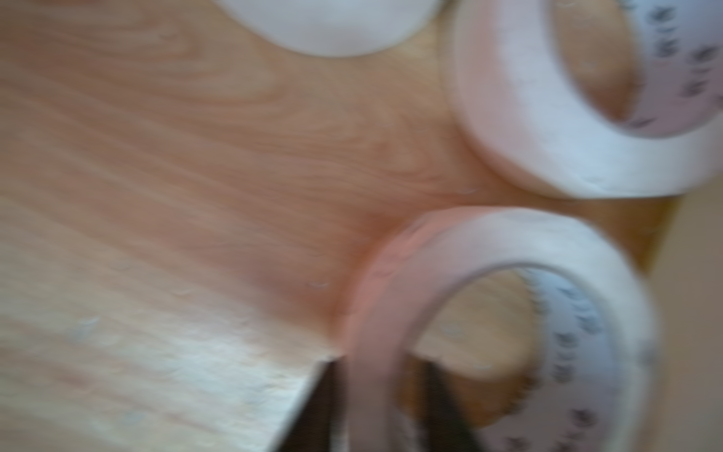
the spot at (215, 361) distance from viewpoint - 113 mm
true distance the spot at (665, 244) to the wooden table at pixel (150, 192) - 213 mm
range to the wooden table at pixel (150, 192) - 107 mm
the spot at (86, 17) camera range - 101 mm
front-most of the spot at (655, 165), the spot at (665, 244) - The spot at (655, 165)
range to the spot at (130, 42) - 103 mm
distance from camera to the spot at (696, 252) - 99 mm
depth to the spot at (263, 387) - 115 mm
